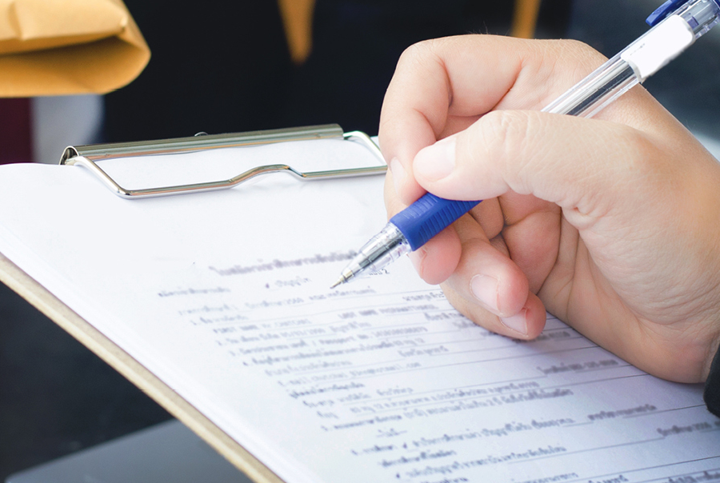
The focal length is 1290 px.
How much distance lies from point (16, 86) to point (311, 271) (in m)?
0.18

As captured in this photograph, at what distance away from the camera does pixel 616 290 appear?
1.64 ft

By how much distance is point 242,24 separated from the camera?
1219 millimetres

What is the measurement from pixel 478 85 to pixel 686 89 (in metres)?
0.15

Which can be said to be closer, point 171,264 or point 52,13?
point 171,264

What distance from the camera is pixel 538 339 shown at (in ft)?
1.63

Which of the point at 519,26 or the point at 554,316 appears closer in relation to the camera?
the point at 554,316

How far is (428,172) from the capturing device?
45 centimetres

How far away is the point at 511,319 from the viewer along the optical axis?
477mm

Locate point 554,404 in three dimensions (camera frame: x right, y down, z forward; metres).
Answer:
(0.07, 0.06, 0.45)

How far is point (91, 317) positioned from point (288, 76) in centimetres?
92

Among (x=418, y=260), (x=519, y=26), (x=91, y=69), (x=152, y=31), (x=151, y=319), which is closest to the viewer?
(x=151, y=319)

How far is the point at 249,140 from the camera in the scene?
0.54 meters

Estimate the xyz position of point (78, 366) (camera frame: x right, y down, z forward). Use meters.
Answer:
(-0.15, 0.07, 0.68)

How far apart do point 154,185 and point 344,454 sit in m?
0.15

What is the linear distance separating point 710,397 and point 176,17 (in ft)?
2.53

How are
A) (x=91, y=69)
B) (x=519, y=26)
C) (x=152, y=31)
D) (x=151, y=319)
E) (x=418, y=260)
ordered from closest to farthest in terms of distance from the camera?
1. (x=151, y=319)
2. (x=418, y=260)
3. (x=91, y=69)
4. (x=152, y=31)
5. (x=519, y=26)

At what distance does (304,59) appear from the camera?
133cm

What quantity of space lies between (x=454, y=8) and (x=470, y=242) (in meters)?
0.78

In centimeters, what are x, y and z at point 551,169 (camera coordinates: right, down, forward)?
(6, -2, 44)

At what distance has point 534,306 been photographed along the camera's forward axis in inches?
19.1

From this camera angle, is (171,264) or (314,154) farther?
(314,154)

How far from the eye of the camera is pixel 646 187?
1.51 ft
